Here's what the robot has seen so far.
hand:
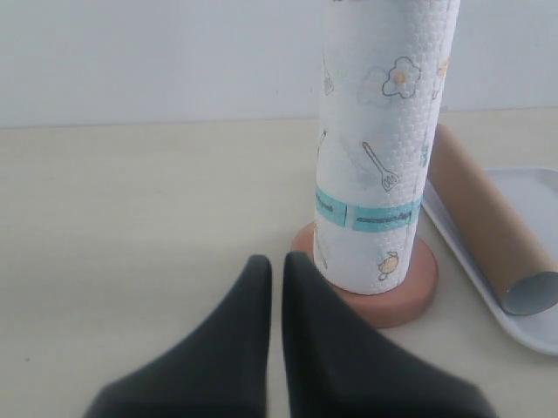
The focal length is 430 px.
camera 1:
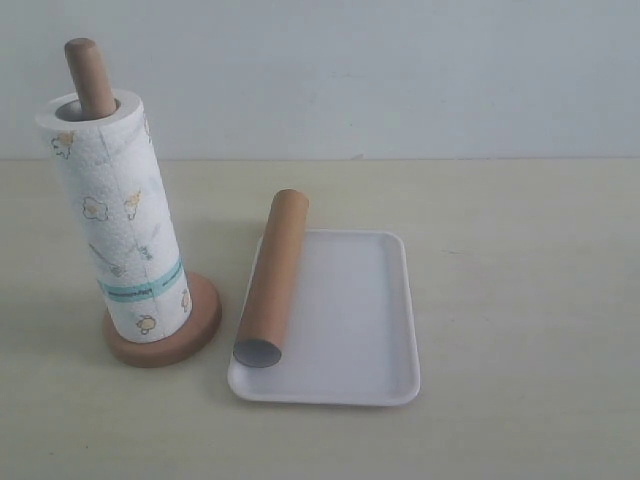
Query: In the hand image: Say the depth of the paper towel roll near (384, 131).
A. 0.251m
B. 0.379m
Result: A. 0.251m
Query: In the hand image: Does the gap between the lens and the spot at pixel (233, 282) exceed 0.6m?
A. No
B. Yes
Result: A. No
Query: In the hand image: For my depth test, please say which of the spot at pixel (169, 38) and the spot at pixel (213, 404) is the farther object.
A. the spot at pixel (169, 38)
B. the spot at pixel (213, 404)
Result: A. the spot at pixel (169, 38)
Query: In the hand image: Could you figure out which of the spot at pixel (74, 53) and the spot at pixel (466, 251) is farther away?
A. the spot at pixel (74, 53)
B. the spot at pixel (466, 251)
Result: A. the spot at pixel (74, 53)
